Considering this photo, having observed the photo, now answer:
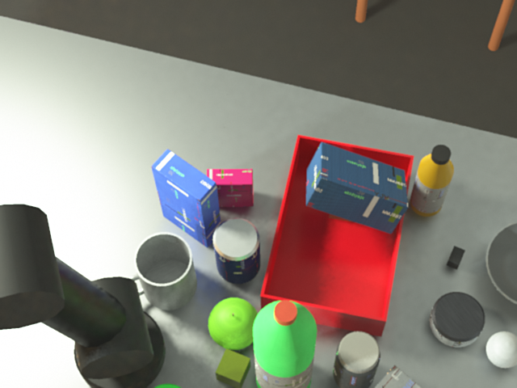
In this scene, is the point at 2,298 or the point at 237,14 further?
the point at 237,14

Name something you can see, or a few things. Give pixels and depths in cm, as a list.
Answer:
- block [233, 369]: 150.1 cm
- box [187, 197]: 150.5 cm

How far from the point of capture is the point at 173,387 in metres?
1.422

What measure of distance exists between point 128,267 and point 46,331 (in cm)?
16.9

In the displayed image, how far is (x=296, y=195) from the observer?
1.678 m

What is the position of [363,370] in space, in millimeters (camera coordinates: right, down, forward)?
(155, 260, 1419)

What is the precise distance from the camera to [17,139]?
68.54 inches

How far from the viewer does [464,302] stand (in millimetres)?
1551

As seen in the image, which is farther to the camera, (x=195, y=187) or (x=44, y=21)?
(x=44, y=21)

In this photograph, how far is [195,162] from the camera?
1.714 meters

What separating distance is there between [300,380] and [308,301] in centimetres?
20.3

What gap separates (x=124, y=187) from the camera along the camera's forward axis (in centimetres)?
169.3

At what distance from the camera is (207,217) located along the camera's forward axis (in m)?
1.549

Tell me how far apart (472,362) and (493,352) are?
0.164ft

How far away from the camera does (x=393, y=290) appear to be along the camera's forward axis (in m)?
1.599

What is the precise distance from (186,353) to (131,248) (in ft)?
0.690

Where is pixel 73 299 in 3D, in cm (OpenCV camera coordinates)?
(-24.0, 13.6, 124.7)
